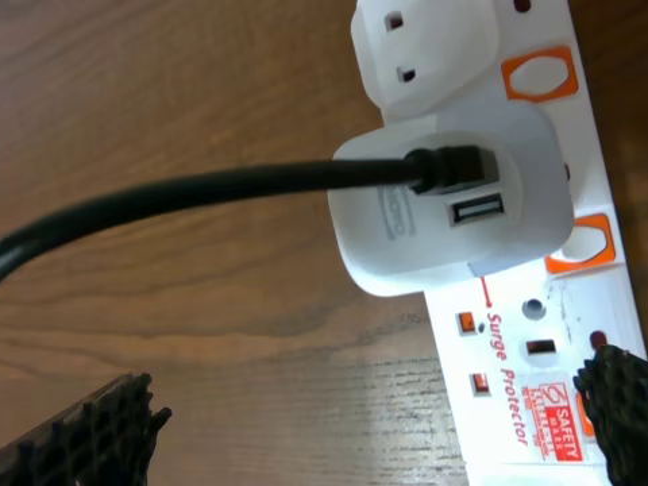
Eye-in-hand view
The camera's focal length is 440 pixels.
Operator: How far the fingers are from the small connector at [461, 168], in centimeters? Just the number.
Robot: 5.4
Operator: Is the gripper more to the left than the white adapter at [423, 242] is? Reply YES or NO.
Robot: YES
Operator: Tool frame: the white adapter at [423, 242]'s up/down offset from the tool axis, in centimeters? Just the number. Positive means up.
Robot: 2.1
Operator: How far forward, along the gripper's axis, is the white adapter at [423, 242] from the tips of the jaws, in centimeters? Just the number.
Robot: 3.7
